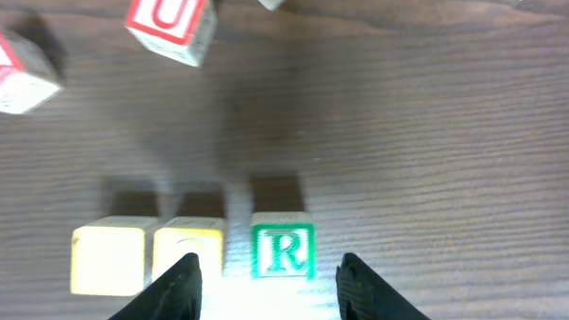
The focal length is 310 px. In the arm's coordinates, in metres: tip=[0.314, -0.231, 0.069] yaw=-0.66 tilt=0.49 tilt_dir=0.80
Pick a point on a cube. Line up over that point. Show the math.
Cube: at (9, 81)
Spot straight below the gripper: (258, 238)
Gap right in the image ≈ -0.115 m
Gap up in the image ≈ 0.070 m
Image right, in the arm's axes = (cos(yaw), sin(yaw)) = (cos(-0.66), sin(-0.66)) = (0.790, -0.613)
Image up, in the arm's axes = (-sin(yaw), cos(yaw)) = (0.613, 0.790)
Move = gap right * image right + gap up * image up = -0.115 * (0.790, -0.613) + 0.070 * (0.613, 0.790) = (-0.048, 0.126) m
Target = tip + move = (0.314, -0.231) + (-0.048, 0.126) = (0.266, -0.105) m
Length of the move = sqrt((-0.048)^2 + 0.126^2) = 0.135 m
Lined up already (within 0.02 m)? 0.135 >= 0.02, so no
